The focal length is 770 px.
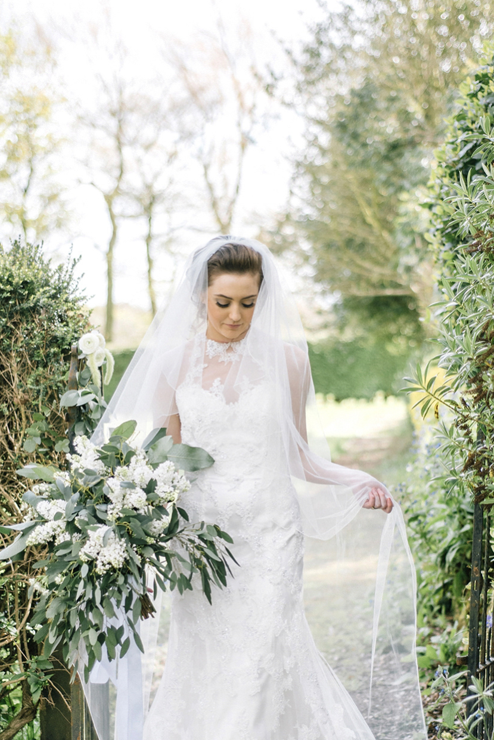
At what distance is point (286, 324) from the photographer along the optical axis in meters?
3.17

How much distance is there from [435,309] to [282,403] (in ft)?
2.82

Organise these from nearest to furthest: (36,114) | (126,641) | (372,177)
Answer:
(126,641) < (372,177) < (36,114)

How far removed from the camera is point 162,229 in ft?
68.4

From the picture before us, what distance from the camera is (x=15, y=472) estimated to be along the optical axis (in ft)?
10.8

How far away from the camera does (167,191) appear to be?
21.0 m

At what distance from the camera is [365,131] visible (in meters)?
13.2

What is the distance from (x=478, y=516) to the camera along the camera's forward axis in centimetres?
285

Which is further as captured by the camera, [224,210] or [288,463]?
[224,210]

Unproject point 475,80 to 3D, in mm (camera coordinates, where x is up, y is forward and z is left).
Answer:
(1511, 4208, -1196)

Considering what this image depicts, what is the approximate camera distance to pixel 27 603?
335 centimetres

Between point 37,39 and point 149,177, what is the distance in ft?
14.6

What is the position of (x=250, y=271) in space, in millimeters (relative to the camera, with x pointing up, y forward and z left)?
(387, 3073, -13)

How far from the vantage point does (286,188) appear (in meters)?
17.3

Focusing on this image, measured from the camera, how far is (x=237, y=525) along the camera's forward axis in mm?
2919

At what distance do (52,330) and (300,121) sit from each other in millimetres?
13828

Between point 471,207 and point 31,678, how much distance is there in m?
2.61

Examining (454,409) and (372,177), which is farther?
(372,177)

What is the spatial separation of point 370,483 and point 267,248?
1016mm

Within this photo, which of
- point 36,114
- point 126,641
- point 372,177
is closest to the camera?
point 126,641

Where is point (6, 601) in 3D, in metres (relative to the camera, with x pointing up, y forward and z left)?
(-1.04, 3.36, 1.08)

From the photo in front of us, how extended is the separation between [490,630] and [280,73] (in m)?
14.0

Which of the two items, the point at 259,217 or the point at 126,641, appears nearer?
the point at 126,641
